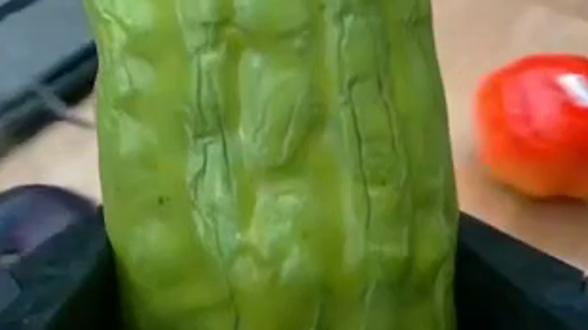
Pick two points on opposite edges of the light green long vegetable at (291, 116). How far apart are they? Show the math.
Physical size ≈ 4.4 cm
Edges: (99, 137), (442, 100)
Size in the image = √((442 − 99)² + (137 − 100)²) = 345 px
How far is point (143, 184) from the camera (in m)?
0.077
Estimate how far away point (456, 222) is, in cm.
8.1
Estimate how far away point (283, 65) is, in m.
0.072
